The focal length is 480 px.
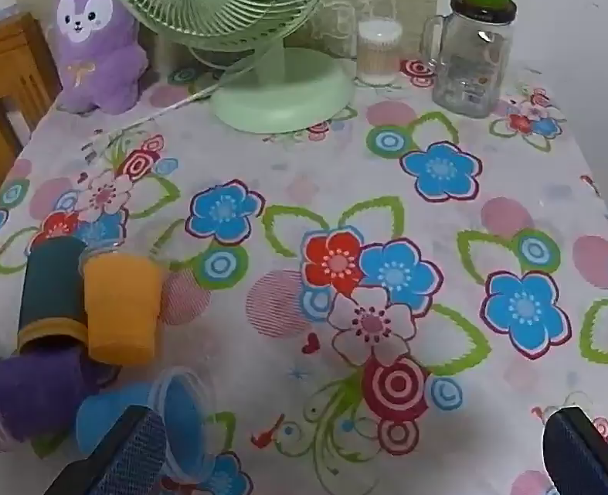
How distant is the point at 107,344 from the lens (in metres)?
0.329

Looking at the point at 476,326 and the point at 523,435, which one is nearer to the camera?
the point at 523,435

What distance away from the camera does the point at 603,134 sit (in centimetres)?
68.9

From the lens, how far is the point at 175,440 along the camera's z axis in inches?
11.83

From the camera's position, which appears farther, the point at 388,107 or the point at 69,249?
the point at 388,107

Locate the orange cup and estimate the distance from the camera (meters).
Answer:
(123, 309), 0.342 meters

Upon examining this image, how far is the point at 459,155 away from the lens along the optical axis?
489mm

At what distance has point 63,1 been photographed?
507 millimetres

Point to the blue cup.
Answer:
(172,421)

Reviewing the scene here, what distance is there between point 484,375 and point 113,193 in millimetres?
414

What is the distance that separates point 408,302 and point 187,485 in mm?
225

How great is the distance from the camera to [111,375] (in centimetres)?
36.1

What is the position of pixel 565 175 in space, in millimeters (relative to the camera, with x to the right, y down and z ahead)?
(286, -83, 464)

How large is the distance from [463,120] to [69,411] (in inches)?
19.85

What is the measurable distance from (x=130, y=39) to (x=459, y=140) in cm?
42.8

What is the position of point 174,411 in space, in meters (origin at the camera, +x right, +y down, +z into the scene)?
(-0.091, 0.111, 0.306)

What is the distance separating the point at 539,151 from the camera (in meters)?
0.490

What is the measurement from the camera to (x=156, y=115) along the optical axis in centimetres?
57.8

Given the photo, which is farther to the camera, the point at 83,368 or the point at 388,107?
the point at 388,107
